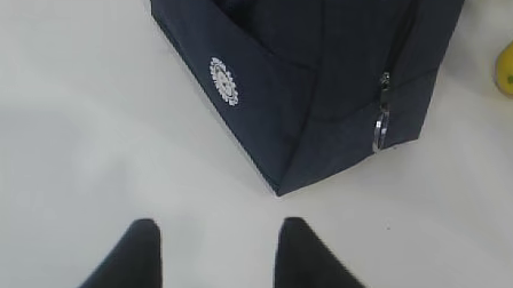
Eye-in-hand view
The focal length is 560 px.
the lunch bag @ (322, 5) separation from fingertips = 184 mm
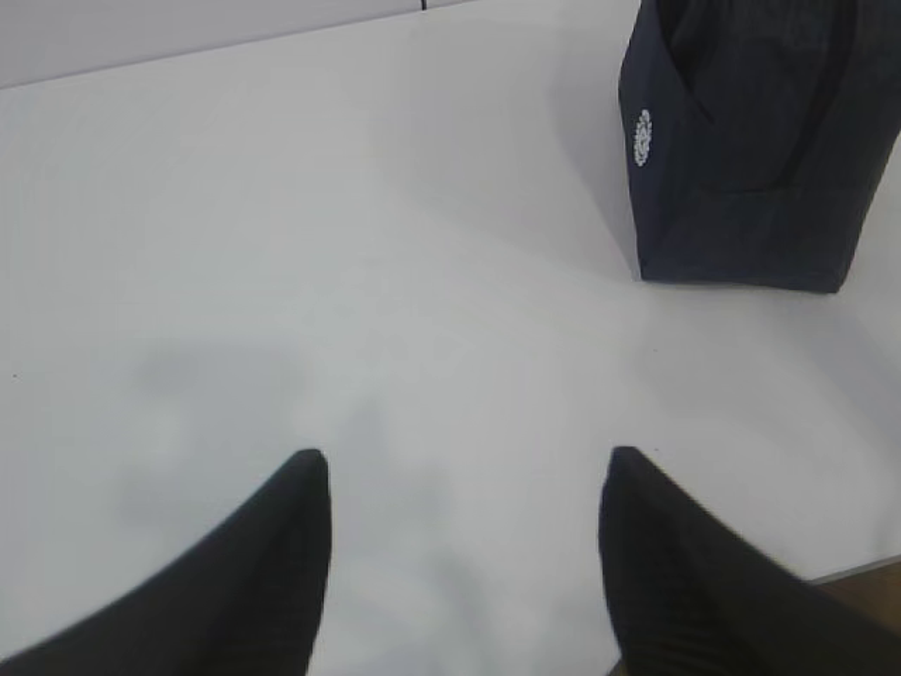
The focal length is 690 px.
the lunch bag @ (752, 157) separation from fingertips = 308 mm
